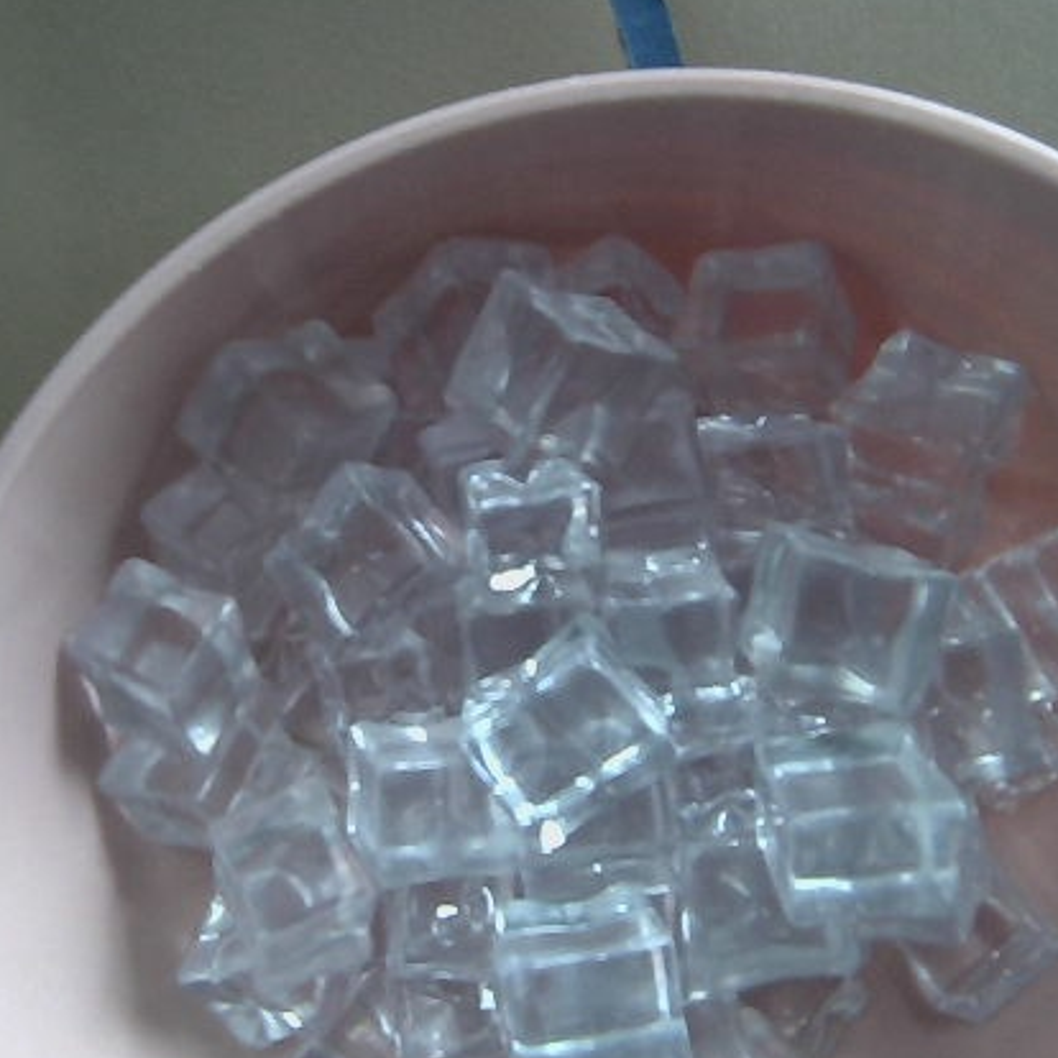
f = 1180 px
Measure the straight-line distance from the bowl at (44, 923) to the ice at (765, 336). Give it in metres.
0.144 metres

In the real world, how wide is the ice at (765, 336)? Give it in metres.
0.029 metres

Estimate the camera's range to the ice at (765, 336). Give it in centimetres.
18.8 centimetres

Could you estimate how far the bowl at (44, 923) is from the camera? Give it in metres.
0.179 metres

